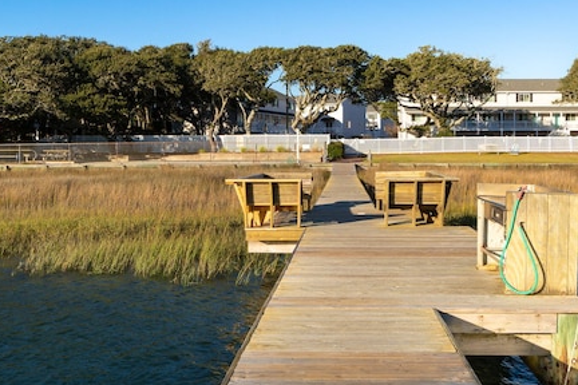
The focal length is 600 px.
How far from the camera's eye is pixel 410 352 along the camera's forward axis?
4.73 m

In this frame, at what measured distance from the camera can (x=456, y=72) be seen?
52750 millimetres

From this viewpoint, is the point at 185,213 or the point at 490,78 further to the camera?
the point at 490,78

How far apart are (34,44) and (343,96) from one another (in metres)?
26.3

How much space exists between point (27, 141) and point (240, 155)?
66.8 feet

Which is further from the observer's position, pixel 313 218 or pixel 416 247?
pixel 313 218

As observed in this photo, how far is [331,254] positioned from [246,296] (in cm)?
216

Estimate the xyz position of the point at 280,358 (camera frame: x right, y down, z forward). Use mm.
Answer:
(-59, 1269, 4673)

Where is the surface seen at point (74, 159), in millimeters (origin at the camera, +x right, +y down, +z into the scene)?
(-14700, -2311, 42732)

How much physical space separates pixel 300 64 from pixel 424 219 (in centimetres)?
4323

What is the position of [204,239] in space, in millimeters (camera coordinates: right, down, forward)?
(-1788, 1000, 13043)

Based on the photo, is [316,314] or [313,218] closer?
[316,314]

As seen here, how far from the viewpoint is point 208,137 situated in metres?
56.3

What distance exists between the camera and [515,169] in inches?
1221

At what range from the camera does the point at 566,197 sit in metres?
5.88

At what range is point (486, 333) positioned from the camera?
18.8 feet

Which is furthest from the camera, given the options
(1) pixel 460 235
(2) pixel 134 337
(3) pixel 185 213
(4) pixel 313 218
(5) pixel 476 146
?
(5) pixel 476 146

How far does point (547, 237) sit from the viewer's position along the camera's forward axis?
234 inches

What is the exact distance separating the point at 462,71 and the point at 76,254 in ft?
155

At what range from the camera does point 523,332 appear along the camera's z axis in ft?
18.6

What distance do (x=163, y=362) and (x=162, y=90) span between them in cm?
5158

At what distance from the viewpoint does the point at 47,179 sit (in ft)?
79.9

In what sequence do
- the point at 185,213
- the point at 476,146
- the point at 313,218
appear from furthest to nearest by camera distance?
the point at 476,146, the point at 185,213, the point at 313,218
